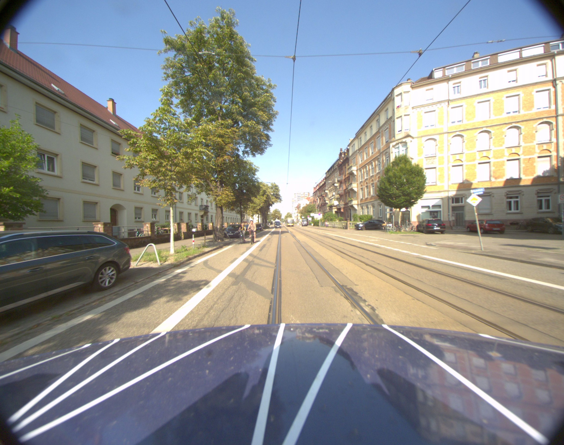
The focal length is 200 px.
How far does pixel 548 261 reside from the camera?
712 centimetres

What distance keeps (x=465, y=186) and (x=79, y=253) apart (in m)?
34.9

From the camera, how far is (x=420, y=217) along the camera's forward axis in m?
26.9

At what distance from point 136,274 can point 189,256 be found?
2382 millimetres

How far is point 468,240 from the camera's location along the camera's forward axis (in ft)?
51.4

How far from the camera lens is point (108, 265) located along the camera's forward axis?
193 inches

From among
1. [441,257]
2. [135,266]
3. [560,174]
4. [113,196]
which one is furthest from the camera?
[560,174]

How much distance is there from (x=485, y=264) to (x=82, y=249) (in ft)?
40.3

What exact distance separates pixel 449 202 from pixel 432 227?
826 centimetres

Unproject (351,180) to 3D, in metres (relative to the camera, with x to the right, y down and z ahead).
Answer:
(16.22, -10.44, 46.83)

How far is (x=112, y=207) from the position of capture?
59.7ft

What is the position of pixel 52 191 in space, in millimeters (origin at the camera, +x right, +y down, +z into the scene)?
(-15290, -2230, 13118)

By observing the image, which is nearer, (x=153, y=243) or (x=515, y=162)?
(x=153, y=243)

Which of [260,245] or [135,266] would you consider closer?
[135,266]

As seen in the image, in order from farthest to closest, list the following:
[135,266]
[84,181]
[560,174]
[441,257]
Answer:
[560,174], [84,181], [441,257], [135,266]

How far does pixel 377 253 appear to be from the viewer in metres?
9.72

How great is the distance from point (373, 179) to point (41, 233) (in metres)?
40.5

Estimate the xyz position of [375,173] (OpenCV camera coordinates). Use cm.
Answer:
(1635, -902, 3490)

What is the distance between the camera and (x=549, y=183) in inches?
881

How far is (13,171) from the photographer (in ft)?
27.3

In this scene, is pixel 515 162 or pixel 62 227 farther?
pixel 515 162

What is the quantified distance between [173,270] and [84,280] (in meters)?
3.04

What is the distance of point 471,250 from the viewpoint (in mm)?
10049
